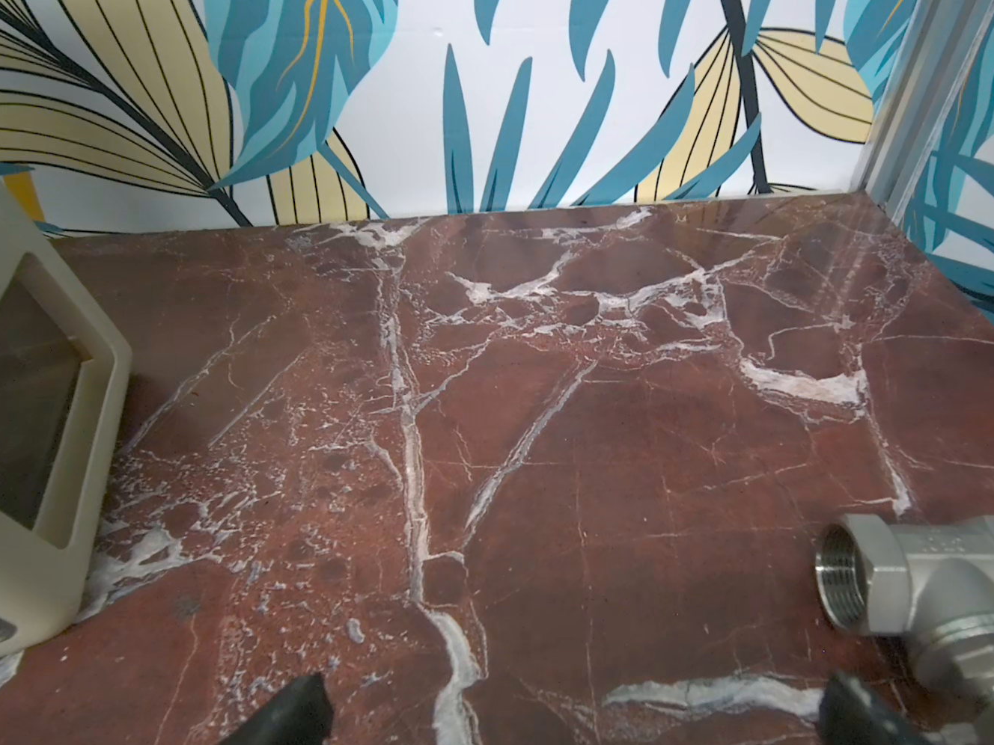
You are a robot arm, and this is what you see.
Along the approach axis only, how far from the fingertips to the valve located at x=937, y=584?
6.0 cm
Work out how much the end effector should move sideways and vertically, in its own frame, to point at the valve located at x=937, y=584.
11.7 cm right, 3.1 cm down
